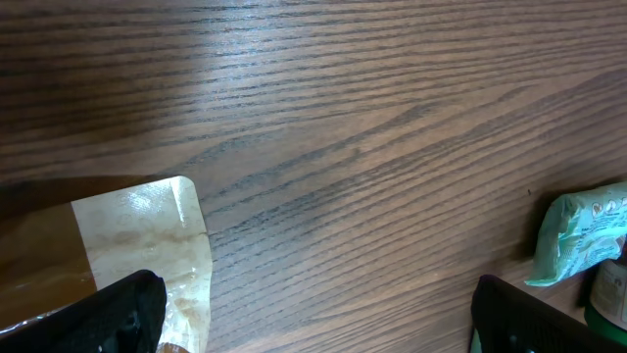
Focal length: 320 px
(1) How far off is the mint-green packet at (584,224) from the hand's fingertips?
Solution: 23.4cm
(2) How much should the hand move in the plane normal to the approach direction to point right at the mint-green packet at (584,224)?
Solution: right: 19.4cm, down: 5.7cm
